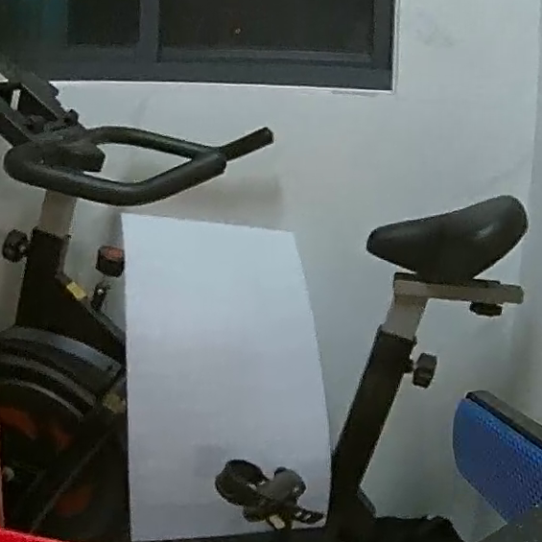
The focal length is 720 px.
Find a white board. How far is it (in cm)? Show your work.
Location: (224, 378)
Edge pixels: (223, 225), (231, 534)
Span in the image = sqrt((231 - 223)^2 + (534 - 225)^2) = 309 px
Physical span: about 53.2 cm
Distance = focal length * physical span / span in the image = 720 * 53.2 / 309 = 124.0 cm
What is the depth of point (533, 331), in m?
1.158
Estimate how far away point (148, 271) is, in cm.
117.1
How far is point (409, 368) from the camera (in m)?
1.102
